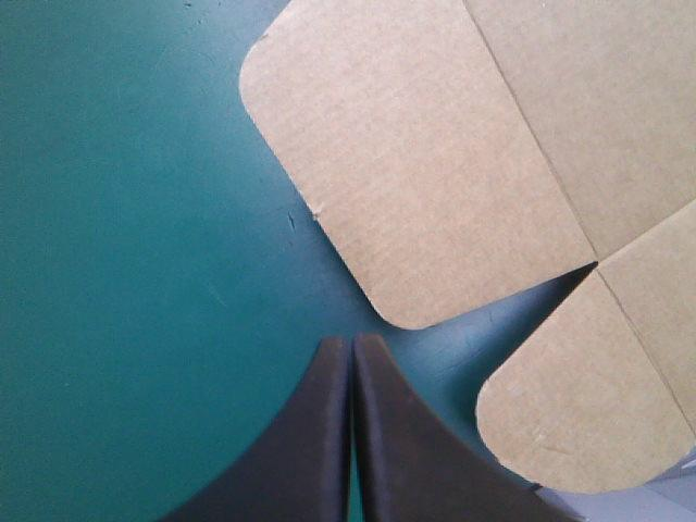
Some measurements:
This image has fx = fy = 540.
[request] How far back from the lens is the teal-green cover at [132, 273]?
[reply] 10.7 inches, roughly.
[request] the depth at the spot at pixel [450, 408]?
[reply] About 10.1 inches.
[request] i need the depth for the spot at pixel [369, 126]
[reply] The depth is 10.6 inches.
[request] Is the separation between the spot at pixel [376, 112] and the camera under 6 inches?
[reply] Nope
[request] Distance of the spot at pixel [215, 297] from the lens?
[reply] The spot at pixel [215, 297] sits about 10.6 inches away.
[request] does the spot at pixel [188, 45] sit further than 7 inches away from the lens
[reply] Yep
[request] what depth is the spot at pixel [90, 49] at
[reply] That's 11.5 inches.
